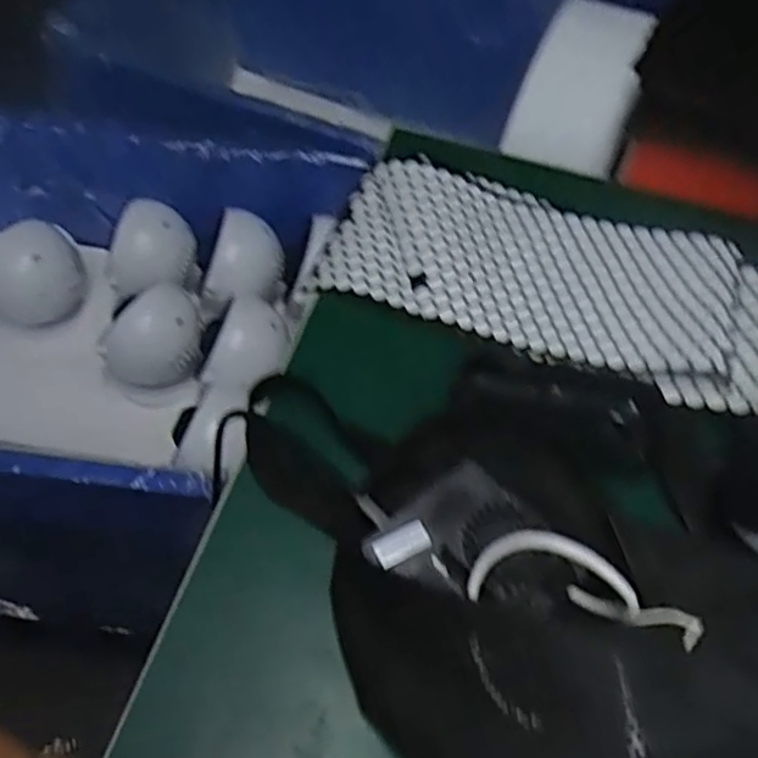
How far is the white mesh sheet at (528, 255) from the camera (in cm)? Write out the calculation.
Endpoints: (340, 224), (729, 326)
Physical size ≈ 24.4 cm
Apparent size = sqrt((729 - 340)^2 + (326 - 224)^2) = 402 px
Focal length ≈ 750 px
Depth = focal length * physical size / apparent size = 750 * 24.4 / 402 = 45.5 cm
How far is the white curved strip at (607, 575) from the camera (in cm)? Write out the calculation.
Endpoints: (469, 572), (703, 626)
Physical size ≈ 9.5 cm
Apparent size = sqrt((703 - 469)^2 + (626 - 572)^2) = 240 px
Depth = focal length * physical size / apparent size = 750 * 9.5 / 240 = 29.7 cm
